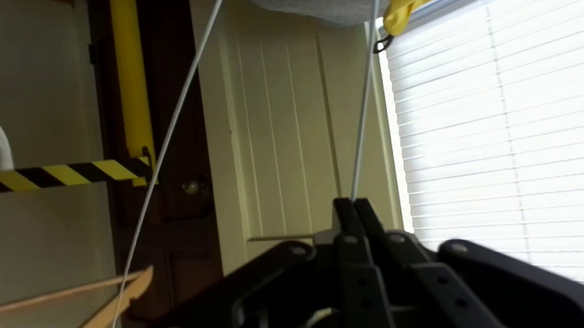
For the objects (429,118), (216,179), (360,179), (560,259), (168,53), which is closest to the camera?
(560,259)

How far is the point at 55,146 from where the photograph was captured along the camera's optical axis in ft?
5.856

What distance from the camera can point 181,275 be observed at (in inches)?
53.65

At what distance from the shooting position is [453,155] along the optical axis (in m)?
0.661

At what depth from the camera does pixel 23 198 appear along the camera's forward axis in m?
1.665

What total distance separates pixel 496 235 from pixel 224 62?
0.809 m

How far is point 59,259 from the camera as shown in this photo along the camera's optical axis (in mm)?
1706

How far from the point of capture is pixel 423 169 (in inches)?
27.57

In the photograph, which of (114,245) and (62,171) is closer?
(62,171)

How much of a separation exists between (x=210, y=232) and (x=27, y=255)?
1.001 metres

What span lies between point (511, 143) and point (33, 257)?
1.865 metres

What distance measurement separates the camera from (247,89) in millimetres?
1034

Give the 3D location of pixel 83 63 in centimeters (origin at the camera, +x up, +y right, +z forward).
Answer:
(52.1, -107.7, 195.3)

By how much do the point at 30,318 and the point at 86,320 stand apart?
57 mm

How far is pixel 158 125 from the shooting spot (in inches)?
54.49

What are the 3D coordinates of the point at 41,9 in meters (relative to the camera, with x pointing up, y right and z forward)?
(0.770, -1.244, 1.884)

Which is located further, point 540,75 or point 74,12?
point 74,12
